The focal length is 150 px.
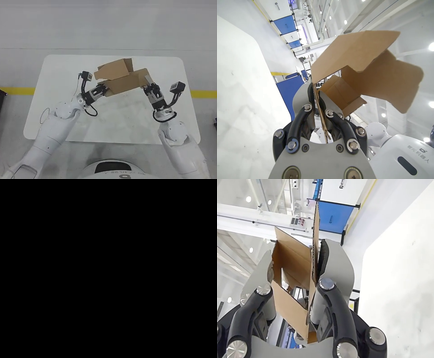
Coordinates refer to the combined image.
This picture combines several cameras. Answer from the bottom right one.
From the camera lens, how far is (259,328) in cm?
7.7

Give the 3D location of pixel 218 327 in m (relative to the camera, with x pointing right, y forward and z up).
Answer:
(-0.051, 0.068, -0.029)

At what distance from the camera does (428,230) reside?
0.384 meters

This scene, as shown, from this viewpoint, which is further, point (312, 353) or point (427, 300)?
point (427, 300)

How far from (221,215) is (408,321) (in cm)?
372.5

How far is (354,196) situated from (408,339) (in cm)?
331.8

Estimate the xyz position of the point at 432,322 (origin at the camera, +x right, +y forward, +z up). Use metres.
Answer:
(0.215, 0.339, -0.109)

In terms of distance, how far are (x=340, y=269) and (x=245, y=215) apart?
3577mm

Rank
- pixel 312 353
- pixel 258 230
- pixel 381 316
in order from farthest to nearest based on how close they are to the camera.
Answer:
pixel 258 230, pixel 381 316, pixel 312 353

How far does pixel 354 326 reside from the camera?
2.98 inches

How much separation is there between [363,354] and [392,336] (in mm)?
453

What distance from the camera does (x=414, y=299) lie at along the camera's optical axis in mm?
405

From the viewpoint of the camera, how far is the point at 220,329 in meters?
0.068

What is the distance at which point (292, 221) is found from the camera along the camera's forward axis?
3.459m

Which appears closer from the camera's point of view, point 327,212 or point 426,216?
point 426,216

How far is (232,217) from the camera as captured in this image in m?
2.929

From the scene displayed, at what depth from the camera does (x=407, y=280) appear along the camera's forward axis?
443mm
